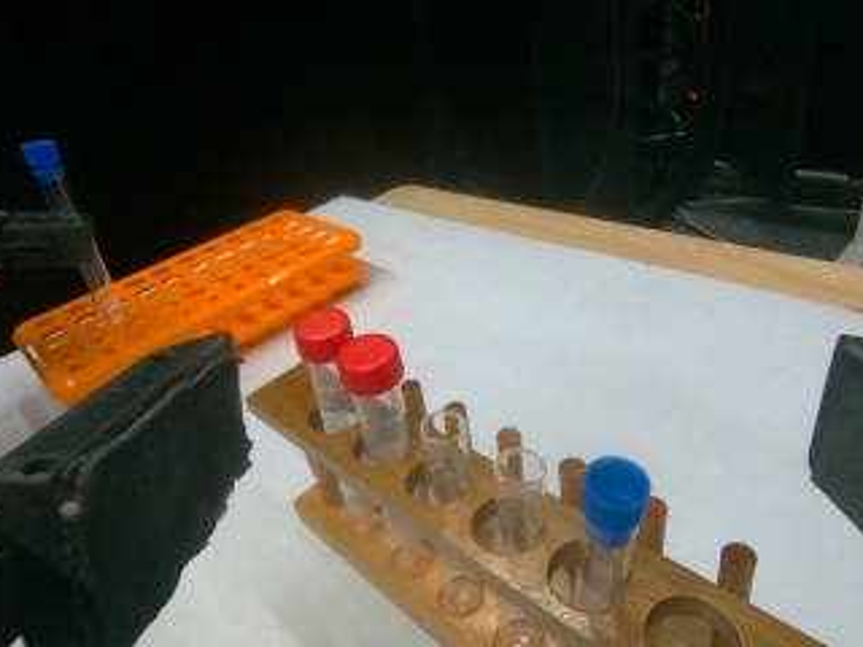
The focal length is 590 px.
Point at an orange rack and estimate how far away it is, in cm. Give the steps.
Position in the image: (233, 287)
Endpoints: (39, 376), (358, 237)
Apparent span = sqrt((358 - 39)^2 + (376 - 237)^2) = 348 px
Real span ≈ 23.8 cm
Depth = focal length * real span / apparent span = 590 * 23.8 / 348 = 40.4 cm
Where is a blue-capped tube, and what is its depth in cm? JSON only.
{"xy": [616, 491], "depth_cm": 14.8}
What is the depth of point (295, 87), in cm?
126.6
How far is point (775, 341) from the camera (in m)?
0.368
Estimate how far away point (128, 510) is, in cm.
6.4
